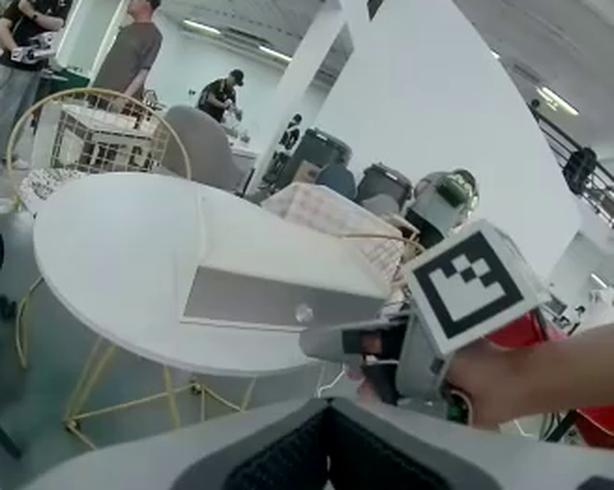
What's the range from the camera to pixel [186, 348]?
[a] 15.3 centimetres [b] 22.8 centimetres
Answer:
b
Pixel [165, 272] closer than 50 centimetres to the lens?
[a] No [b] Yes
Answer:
b
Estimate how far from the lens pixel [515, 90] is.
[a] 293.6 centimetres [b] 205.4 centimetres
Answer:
a
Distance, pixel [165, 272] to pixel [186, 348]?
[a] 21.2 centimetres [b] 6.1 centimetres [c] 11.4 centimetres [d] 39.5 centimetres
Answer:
c
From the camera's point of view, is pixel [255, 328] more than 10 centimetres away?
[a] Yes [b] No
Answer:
a
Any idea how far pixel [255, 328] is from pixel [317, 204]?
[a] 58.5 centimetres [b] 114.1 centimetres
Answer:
b
